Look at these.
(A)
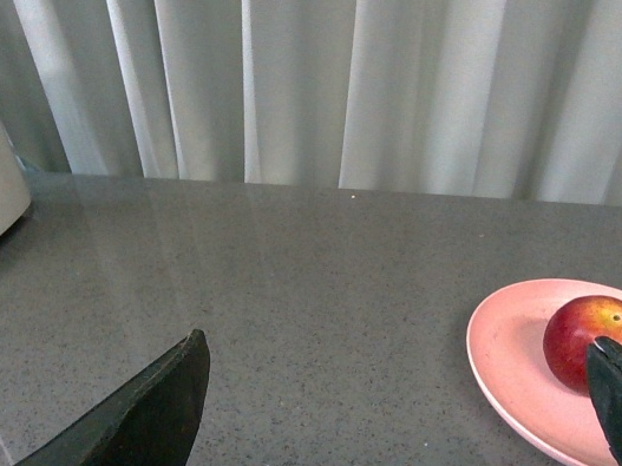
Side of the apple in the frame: right.
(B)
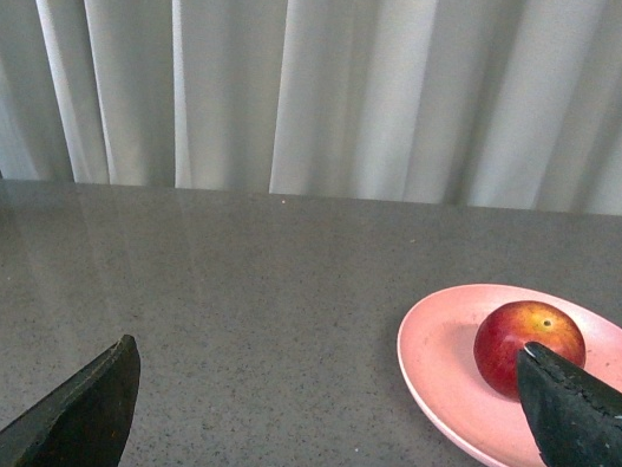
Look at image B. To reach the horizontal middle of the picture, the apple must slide left.
